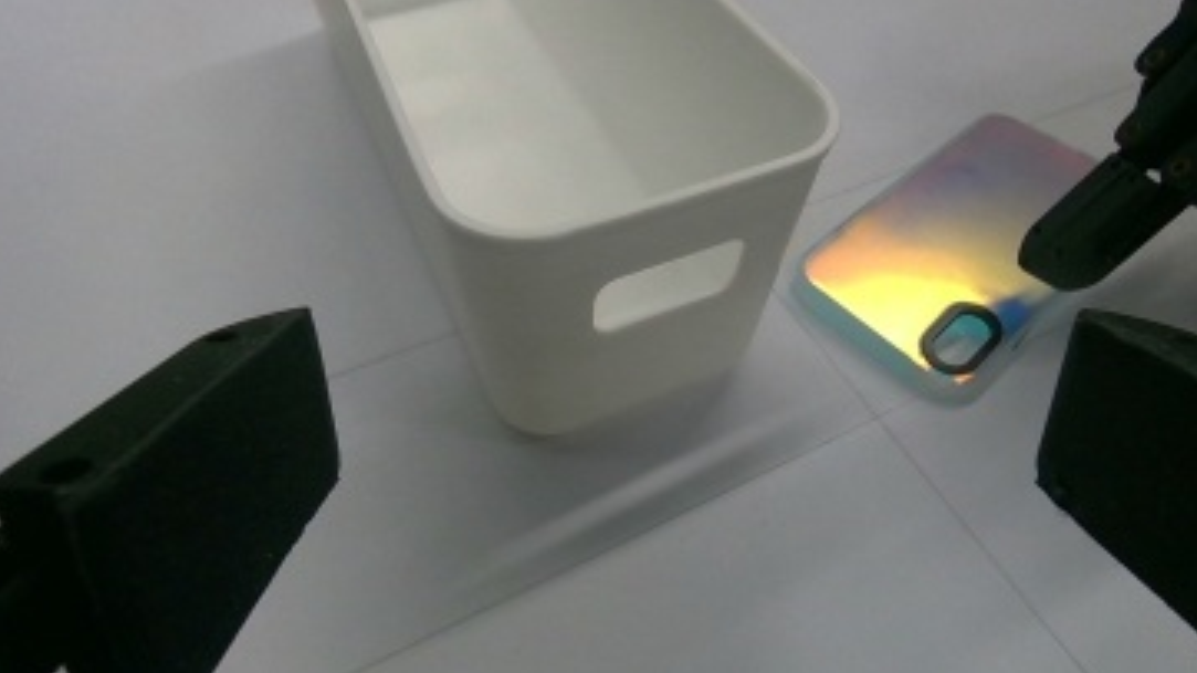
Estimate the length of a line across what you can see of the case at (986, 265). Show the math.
True span ≈ 7.6 cm
Edge pixels: (892, 187), (1045, 314)
Span in pixels = √((1045 − 892)² + (314 − 187)²) = 199 px
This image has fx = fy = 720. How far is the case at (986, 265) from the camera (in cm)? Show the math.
Distance from the camera = focal length × true span / span in pixels = 720 × 7.6 / 199 = 27.5 cm
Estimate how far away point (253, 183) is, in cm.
28.1
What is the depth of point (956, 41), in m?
0.358
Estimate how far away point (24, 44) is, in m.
0.321
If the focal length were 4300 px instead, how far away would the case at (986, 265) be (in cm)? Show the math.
Distance from the camera = focal length × true span / span in pixels = 4300 × 7.6 / 199 = 164.2 cm
